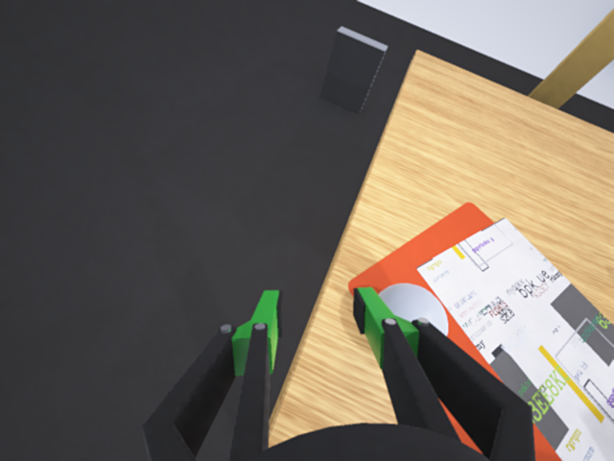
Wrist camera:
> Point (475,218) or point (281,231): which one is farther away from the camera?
Point (281,231) is further.
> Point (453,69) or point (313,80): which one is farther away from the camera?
Point (313,80) is further.
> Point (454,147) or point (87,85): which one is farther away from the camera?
Point (87,85) is further.
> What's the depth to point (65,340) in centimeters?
82.8 centimeters or so.
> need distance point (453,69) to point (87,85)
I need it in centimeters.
It comes to 196.8 centimeters.
